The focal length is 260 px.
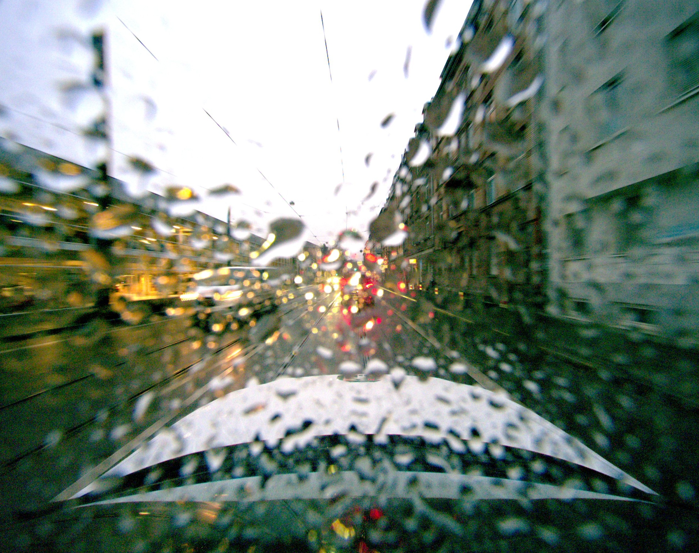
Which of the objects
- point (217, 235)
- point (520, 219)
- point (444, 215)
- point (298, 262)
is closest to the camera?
point (520, 219)

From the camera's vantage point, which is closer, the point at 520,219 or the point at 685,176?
the point at 685,176

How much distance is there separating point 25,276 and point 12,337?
17332 mm

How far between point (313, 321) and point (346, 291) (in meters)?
4.53

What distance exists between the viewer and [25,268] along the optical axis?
11018mm

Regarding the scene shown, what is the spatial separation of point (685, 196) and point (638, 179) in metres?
0.85

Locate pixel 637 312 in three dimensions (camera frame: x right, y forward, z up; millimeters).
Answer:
(7038, 6501, -911)

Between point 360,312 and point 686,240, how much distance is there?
34.4 feet

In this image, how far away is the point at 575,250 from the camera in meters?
8.29

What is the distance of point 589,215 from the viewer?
759 centimetres

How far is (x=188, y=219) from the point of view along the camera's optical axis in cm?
2052

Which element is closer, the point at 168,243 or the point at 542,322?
the point at 542,322

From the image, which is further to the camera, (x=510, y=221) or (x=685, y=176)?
(x=510, y=221)

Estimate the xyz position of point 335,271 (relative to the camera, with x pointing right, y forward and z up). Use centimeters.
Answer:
(-97, 1337, 19)

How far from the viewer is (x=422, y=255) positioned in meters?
26.0

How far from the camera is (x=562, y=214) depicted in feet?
28.3

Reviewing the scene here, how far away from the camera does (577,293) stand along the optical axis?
810 cm

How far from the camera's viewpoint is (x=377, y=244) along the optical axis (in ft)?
116

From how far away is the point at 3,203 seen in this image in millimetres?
15215

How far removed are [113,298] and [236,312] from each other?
550cm

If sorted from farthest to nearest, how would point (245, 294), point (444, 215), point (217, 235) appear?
point (217, 235)
point (444, 215)
point (245, 294)

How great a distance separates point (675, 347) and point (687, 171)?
3483 mm

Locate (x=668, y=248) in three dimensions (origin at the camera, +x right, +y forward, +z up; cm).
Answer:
(689, 574, 57)
